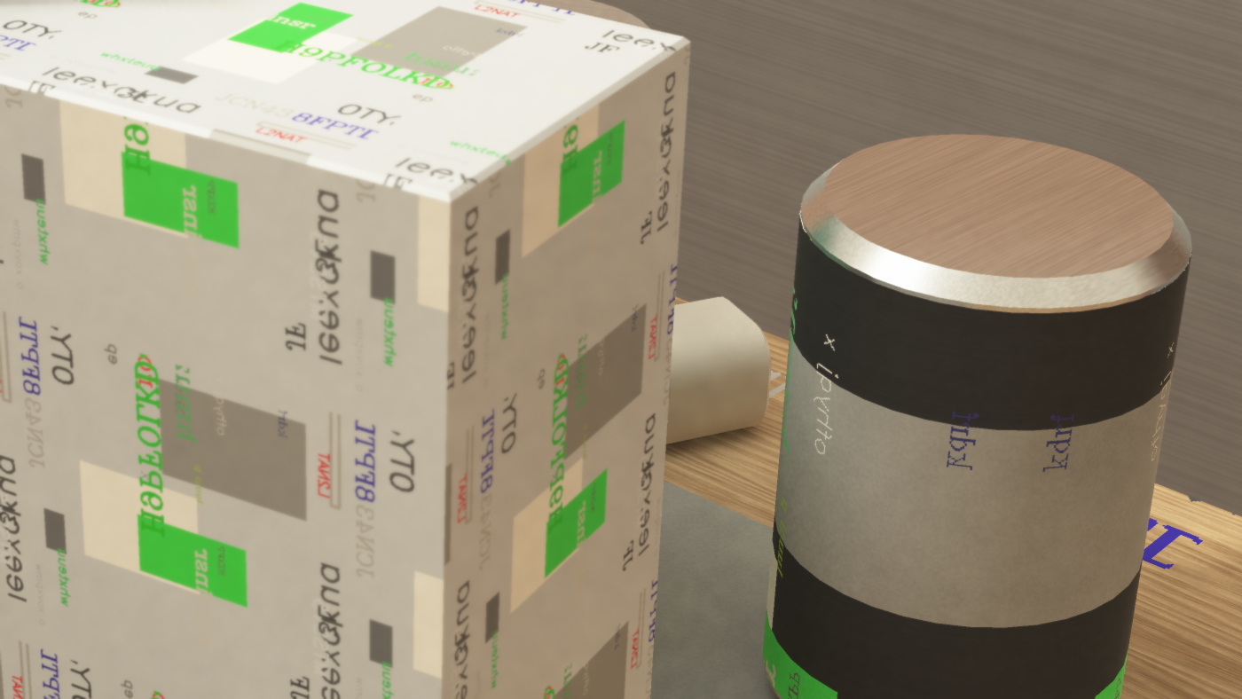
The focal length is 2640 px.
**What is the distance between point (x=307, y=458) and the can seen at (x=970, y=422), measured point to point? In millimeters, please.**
Just about 162 mm.

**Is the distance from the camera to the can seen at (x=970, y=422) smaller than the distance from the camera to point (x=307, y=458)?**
no

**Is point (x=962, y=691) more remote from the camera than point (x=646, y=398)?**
yes

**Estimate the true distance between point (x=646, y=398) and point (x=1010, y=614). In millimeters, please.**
That's roughly 126 mm.

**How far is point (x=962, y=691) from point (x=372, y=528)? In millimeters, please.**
Around 184 mm, point to point.

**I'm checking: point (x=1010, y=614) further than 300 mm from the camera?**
yes

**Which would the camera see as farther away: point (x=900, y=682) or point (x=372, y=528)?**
The farther one is point (x=900, y=682).

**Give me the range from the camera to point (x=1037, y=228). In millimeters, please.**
The depth is 490 mm.

